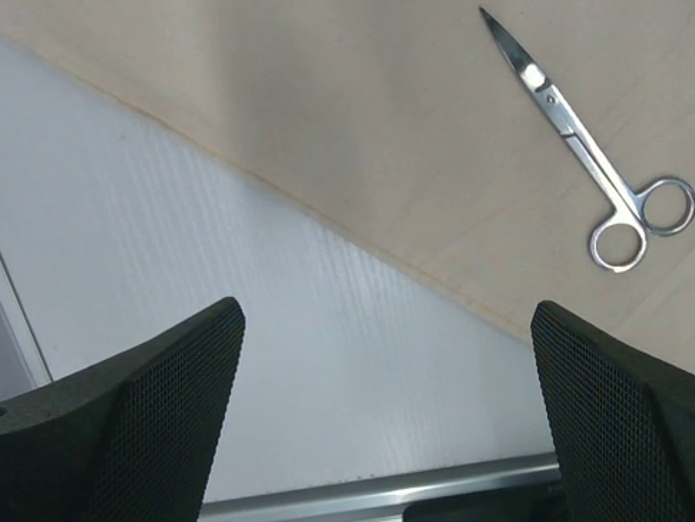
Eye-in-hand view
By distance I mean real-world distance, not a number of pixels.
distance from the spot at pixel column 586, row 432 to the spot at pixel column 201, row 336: 0.082 m
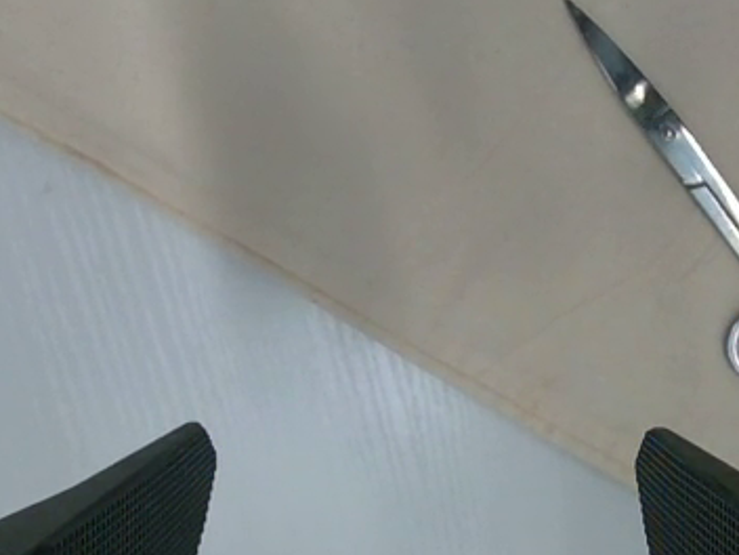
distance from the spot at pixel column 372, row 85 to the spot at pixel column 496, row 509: 0.141 m
